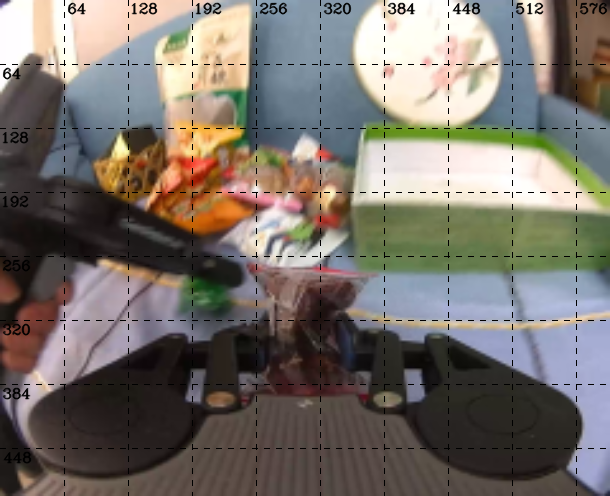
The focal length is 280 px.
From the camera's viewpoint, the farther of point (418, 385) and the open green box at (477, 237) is the open green box at (477, 237).
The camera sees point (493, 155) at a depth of thirteen inches.
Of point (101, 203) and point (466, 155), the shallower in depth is point (101, 203).
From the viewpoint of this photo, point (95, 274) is ten inches away.
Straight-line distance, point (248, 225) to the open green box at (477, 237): eight inches.
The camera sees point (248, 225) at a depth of ten inches.
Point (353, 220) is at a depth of eight inches.
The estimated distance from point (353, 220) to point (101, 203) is six inches.
